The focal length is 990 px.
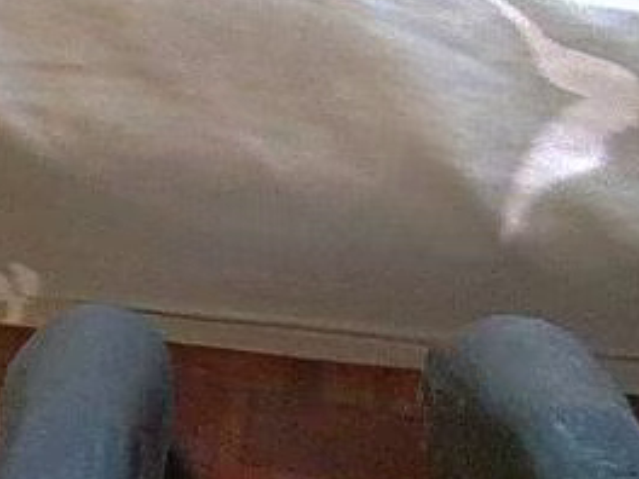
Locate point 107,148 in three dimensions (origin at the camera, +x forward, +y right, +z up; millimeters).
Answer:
(266, -60, 25)

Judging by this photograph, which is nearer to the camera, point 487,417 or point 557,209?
point 487,417

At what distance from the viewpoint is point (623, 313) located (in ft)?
1.059

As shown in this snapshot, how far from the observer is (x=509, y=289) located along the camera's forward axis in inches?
12.23

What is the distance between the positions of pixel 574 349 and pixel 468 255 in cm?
20.3

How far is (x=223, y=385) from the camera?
25.49 inches

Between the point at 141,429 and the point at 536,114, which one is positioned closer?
the point at 141,429

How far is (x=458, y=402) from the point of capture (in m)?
0.093

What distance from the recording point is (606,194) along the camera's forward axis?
0.896ft

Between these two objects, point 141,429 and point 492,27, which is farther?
point 492,27

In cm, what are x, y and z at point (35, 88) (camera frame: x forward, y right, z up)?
(25.5, -7.7, 4.0)

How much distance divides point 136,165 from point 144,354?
187mm

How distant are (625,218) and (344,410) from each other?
0.404 metres

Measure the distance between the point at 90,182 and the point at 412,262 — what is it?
3.95 inches

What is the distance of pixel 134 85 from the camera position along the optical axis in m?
0.256

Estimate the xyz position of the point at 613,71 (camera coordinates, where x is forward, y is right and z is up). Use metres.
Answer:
(0.261, 0.075, 0.043)

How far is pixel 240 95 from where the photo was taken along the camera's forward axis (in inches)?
10.15

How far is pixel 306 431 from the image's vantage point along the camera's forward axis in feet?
2.139

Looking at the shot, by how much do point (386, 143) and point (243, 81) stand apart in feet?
0.138

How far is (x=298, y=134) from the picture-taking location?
0.263 metres

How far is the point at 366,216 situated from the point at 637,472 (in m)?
0.211
